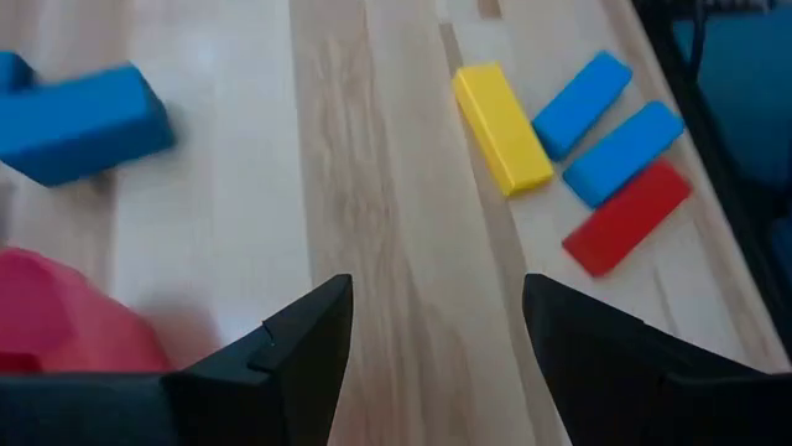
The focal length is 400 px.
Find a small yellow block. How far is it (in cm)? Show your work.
Location: (515, 155)
Endpoints: (477, 138), (524, 113)
Apparent span = sqrt((524 - 477)**2 + (138 - 113)**2) = 53 px
Real span ~ 2.8 cm
Distance from the camera = focal length * real span / apparent span = 400 * 2.8 / 53 = 21.1 cm
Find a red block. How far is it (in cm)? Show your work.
Location: (623, 222)
Endpoints: (612, 199), (645, 236)
Apparent span = sqrt((645 - 612)**2 + (236 - 199)**2) = 50 px
Real span ~ 2.4 cm
Distance from the camera = focal length * real span / apparent span = 400 * 2.4 / 50 = 19.2 cm
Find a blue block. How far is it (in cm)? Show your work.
Location: (578, 105)
Endpoints: (565, 89), (597, 119)
Apparent span = sqrt((597 - 565)**2 + (119 - 89)**2) = 44 px
Real span ~ 2.5 cm
Distance from the camera = focal length * real span / apparent span = 400 * 2.5 / 44 = 22.7 cm
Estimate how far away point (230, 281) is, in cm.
18.2
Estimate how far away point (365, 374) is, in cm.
17.6
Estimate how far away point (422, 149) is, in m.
0.217
